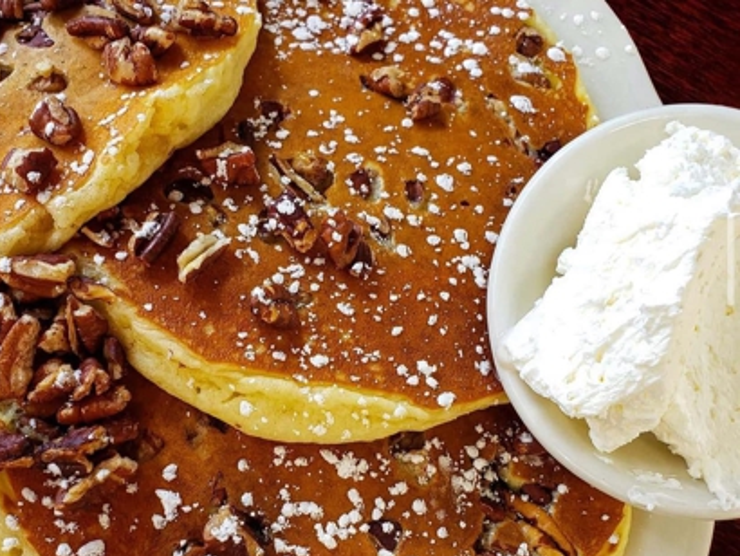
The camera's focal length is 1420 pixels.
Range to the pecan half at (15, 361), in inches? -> Roughly 11.8 in.
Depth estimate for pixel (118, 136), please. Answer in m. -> Around 0.306 m.
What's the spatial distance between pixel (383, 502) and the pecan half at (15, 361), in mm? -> Around 87 mm.
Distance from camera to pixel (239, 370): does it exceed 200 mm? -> yep
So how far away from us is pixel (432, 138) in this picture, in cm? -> About 33.3 cm.
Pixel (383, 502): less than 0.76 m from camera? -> yep
